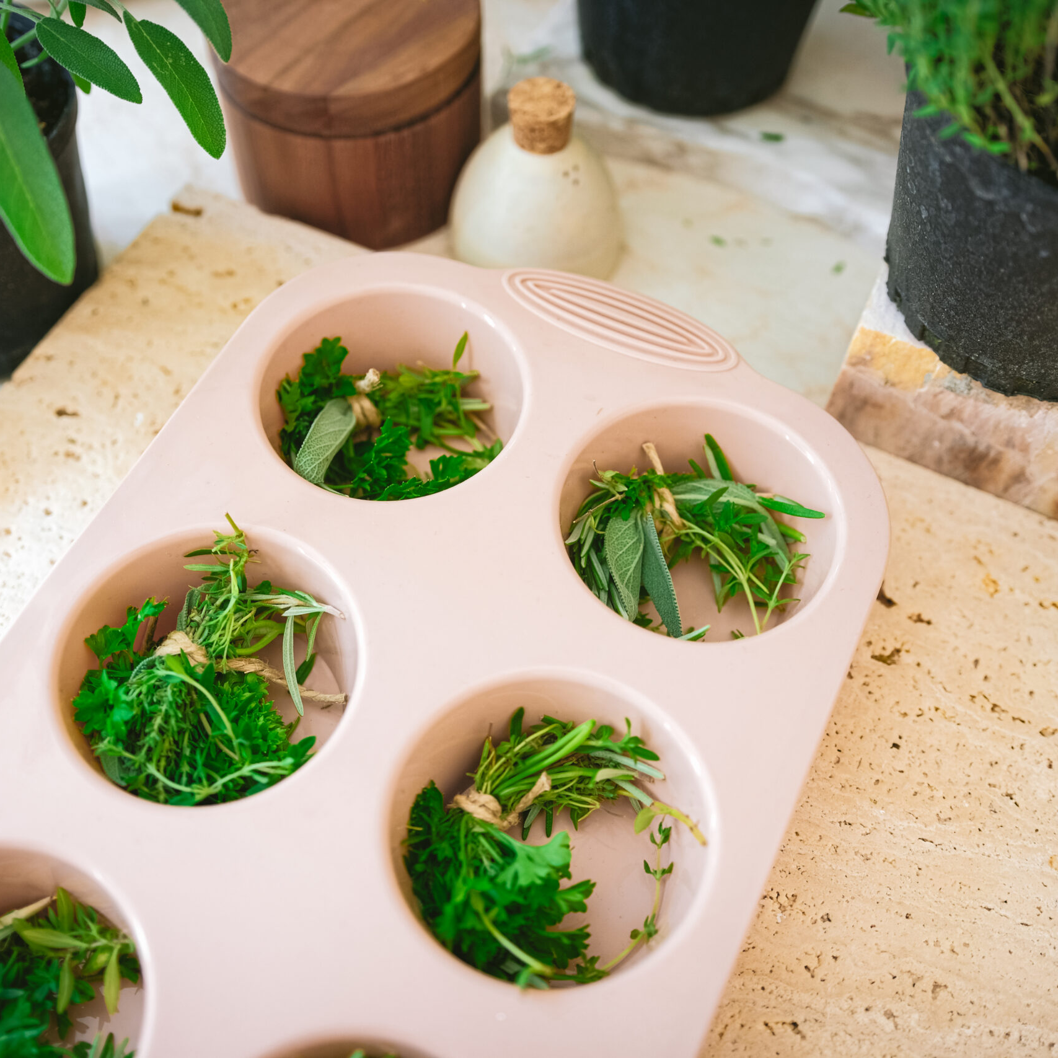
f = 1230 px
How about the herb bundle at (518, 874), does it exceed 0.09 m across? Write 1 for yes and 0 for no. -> 0
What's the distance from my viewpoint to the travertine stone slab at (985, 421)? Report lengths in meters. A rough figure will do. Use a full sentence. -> The range from the camera to the travertine stone slab at (985, 421) is 0.39 m.
